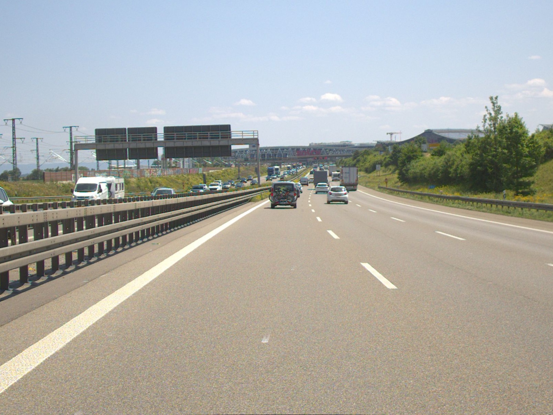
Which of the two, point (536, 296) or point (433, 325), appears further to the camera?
point (536, 296)

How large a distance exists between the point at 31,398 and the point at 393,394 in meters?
2.63

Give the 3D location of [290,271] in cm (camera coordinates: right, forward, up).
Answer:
(25, 2113, -114)

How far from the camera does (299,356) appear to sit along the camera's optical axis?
10672mm

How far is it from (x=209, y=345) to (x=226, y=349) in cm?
37

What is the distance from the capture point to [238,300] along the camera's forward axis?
15.6m

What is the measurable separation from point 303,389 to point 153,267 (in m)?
13.3

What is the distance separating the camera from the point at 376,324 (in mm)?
13044

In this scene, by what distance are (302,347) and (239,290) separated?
592 centimetres

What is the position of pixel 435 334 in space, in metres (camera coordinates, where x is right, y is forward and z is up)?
(1.64, 12.18, -1.30)

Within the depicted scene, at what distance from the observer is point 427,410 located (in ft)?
26.7

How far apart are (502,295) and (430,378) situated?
7478mm

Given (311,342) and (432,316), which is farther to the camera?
(432,316)

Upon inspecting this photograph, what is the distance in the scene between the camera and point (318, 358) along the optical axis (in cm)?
1043

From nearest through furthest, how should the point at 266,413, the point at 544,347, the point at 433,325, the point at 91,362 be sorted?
the point at 266,413 → the point at 91,362 → the point at 544,347 → the point at 433,325

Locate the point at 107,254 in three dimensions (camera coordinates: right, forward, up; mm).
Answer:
(-3574, 25018, -986)

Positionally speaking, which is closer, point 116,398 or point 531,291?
point 116,398

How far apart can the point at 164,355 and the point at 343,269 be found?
11051 mm

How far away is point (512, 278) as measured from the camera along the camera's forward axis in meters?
19.7

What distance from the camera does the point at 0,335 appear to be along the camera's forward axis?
11.9 metres

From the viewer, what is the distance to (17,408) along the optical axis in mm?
7979

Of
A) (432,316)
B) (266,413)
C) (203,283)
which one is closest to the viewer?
(266,413)

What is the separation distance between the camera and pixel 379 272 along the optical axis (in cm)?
2100
